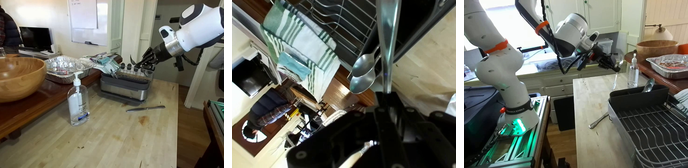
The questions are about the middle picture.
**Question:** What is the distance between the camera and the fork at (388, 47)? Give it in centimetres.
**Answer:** 16

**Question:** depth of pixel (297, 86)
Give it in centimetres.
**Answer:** 264

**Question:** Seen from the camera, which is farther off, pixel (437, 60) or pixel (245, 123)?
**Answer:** pixel (245, 123)

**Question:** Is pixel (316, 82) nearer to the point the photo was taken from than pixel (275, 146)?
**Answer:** yes

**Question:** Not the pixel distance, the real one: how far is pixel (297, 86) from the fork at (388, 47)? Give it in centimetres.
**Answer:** 259

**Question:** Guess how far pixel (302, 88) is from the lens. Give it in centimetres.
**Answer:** 262

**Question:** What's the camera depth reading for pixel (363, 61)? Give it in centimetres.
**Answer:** 33

